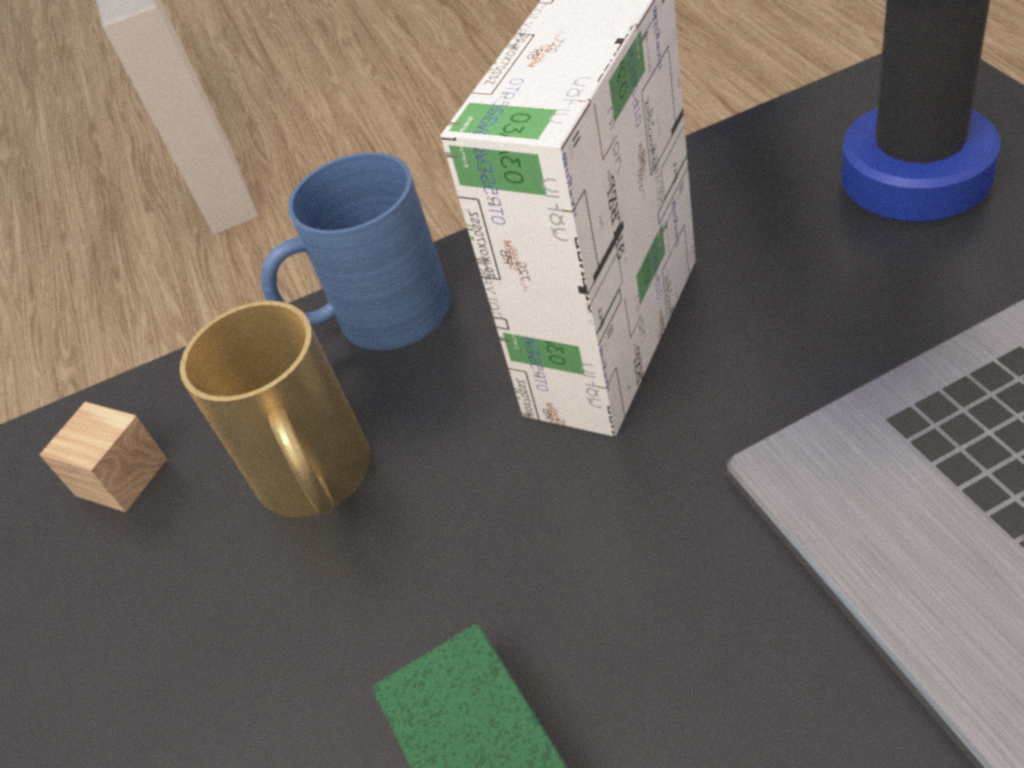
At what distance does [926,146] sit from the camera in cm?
64.2

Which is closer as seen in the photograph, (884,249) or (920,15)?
(920,15)

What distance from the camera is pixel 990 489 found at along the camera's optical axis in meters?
0.510

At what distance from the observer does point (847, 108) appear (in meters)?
0.763

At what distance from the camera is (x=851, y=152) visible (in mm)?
674

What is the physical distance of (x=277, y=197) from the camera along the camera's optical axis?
2204 mm

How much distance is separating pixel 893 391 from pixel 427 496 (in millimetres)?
273

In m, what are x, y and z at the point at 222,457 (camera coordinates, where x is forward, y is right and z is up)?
(0.648, -0.187, -0.047)

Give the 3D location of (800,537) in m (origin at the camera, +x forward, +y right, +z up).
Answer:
(0.514, 0.148, -0.079)

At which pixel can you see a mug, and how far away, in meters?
[370,259], 0.627 meters

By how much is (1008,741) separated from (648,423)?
25.0cm

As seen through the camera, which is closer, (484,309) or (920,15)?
(920,15)

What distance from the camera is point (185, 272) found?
2087mm

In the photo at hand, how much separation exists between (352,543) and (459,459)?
0.081 metres

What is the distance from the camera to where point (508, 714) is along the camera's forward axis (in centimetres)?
46.0

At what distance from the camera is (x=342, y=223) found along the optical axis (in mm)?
693

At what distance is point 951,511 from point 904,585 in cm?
5.1

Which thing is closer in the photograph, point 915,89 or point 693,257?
point 915,89

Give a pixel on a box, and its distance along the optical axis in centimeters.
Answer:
(579, 201), 47.7 centimeters
